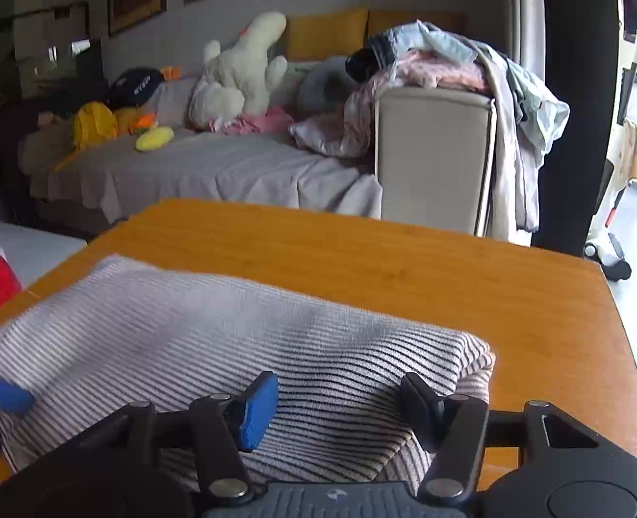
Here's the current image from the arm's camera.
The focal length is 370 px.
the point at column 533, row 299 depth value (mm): 267
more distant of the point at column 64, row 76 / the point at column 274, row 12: point at column 64, row 76
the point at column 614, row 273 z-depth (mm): 1189
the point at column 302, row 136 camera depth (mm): 993
